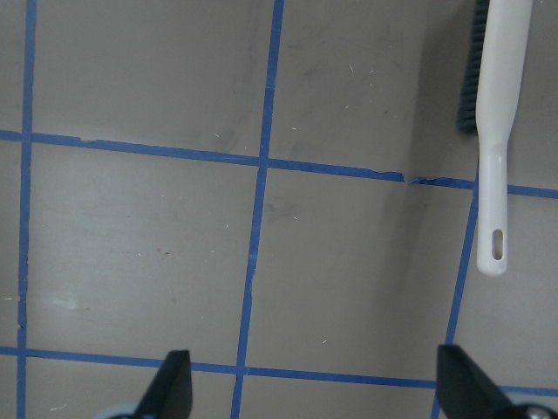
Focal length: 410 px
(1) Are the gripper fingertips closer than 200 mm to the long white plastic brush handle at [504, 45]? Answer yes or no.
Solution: no
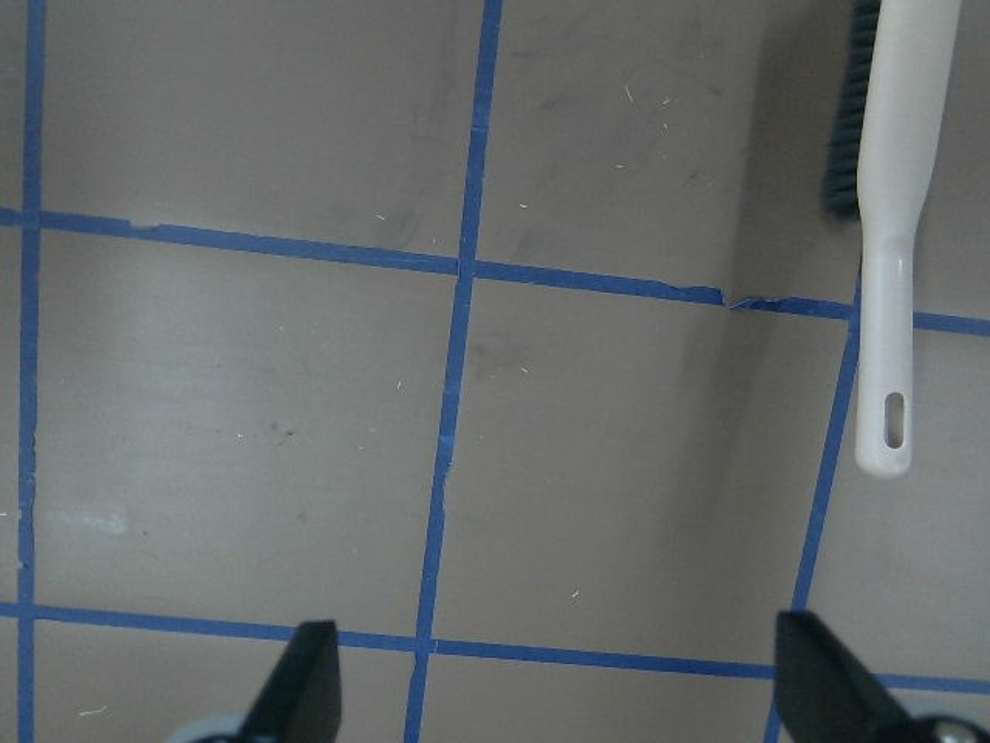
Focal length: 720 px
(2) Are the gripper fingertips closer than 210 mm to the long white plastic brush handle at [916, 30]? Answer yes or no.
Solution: no
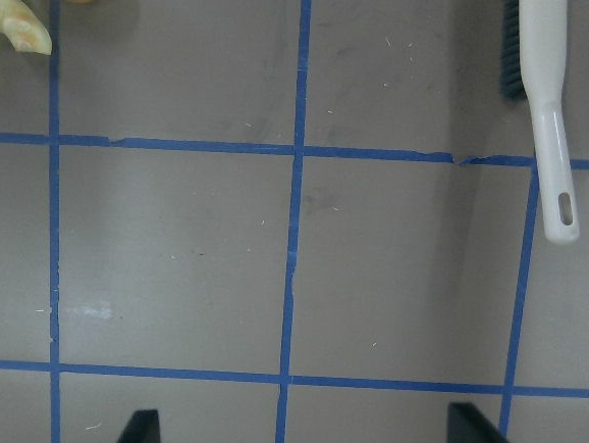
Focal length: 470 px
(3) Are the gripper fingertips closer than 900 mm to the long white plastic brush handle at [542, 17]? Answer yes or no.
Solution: yes
